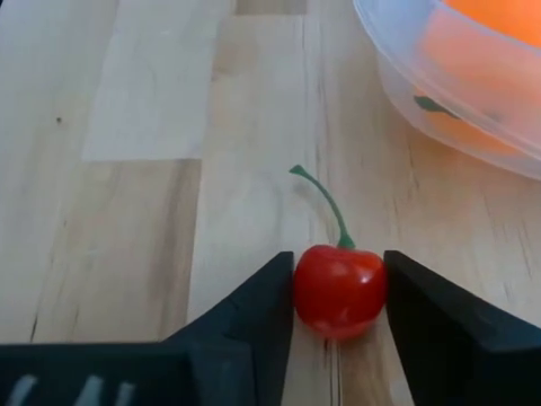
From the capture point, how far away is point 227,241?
0.387ft

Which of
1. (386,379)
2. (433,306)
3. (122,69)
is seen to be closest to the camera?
(433,306)

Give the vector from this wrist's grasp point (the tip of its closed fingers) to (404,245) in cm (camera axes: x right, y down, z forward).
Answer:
(2.0, -0.6, 0.5)

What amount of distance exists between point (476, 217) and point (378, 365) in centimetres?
5.7

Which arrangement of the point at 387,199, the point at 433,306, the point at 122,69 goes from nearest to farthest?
1. the point at 433,306
2. the point at 387,199
3. the point at 122,69

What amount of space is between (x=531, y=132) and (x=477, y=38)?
0.03m

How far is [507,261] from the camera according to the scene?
0.11 m

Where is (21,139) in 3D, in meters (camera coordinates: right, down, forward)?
(-0.088, -0.023, 0.140)

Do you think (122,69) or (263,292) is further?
(122,69)

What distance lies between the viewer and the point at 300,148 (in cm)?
12.9

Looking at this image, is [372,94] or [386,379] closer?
[386,379]

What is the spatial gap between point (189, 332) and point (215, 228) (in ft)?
0.19

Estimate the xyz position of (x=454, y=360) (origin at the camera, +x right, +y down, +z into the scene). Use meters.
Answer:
(0.033, 0.028, 0.062)

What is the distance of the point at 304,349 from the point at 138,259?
58 mm

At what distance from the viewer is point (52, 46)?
0.16 meters

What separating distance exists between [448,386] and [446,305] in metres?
0.01

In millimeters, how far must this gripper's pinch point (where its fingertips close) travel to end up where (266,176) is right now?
41

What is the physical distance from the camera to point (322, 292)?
90mm

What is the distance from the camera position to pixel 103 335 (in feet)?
0.36

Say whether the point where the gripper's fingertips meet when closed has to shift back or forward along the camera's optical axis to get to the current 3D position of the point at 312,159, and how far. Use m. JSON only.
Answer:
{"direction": "forward", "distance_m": 0.019}

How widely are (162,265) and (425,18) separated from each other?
10.1cm

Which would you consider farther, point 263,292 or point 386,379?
point 386,379

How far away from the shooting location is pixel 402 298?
8.6cm

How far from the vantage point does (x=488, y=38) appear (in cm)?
7.7

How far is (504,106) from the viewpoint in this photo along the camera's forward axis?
81mm

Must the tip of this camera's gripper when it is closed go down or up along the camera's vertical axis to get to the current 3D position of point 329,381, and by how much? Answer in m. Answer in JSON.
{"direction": "down", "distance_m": 0.030}

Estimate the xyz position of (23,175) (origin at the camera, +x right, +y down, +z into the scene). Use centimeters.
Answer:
(-8.4, -0.9, 13.4)
